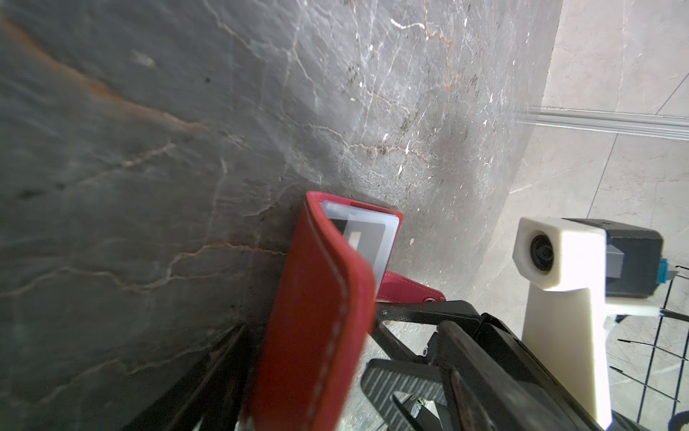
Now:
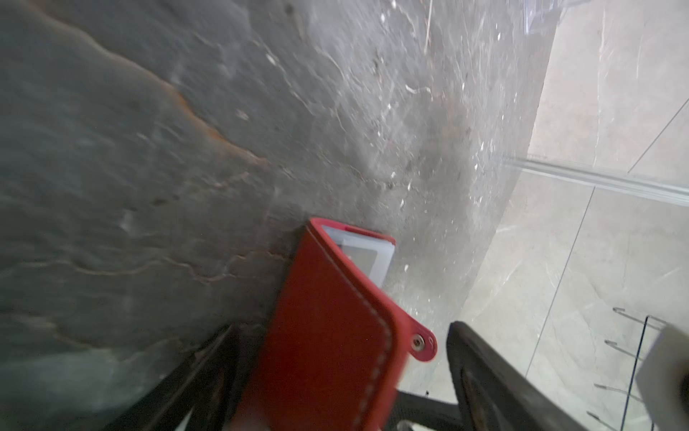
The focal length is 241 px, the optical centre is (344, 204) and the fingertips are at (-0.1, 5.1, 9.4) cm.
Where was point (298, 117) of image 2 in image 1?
[238, 62]
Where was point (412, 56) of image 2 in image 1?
out of view
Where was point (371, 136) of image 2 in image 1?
[351, 88]
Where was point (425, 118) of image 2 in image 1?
[420, 63]
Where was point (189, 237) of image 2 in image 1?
[99, 237]
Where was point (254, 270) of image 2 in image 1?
[213, 267]
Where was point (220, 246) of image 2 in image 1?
[152, 244]
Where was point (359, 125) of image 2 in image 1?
[331, 74]
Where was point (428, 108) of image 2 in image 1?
[423, 50]
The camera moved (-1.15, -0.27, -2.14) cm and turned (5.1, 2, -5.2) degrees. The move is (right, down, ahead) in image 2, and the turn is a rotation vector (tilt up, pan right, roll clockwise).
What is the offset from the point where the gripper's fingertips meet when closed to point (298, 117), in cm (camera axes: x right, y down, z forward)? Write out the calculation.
Same point in image 1: (238, 62)
Lens distortion: small
With the camera's turn undone = (238, 62) rotated by (-5.1, -2, 5.2) degrees = (245, 79)
Parallax in x = 245 - 298 = -53 px
Pixels from centre = 245 - 344 = -99 px
Depth = (focal length × move right - pixels from centre × move ahead) / parallax = (241 × (-1.15) - (-99) × (-2.14)) / (-53) = (-277.15 - 211.86) / (-53) = -489.01 / (-53) = 9.2 cm
Right of the camera ≈ -1.7 cm
Down from the camera ≈ -3.1 cm
Offset = (right, down, depth) - fingertips = (-1.7, -3.1, 9.2) - (-0.1, 5.1, 9.4) = (-1.6, -8.2, -0.2) cm
Would the fingertips close on that exact spot? no
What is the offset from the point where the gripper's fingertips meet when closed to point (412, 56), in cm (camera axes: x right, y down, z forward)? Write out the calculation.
Same point in image 1: out of view, so can't triangulate
Estimated depth ≈ 13.3 cm
Right of the camera ≈ 3.7 cm
Down from the camera ≈ -7.6 cm
Offset = (right, down, depth) - fingertips = (3.7, -7.6, 13.3) - (-0.1, 5.1, 9.4) = (3.8, -12.7, 3.9) cm
Would the fingertips close on that exact spot? no
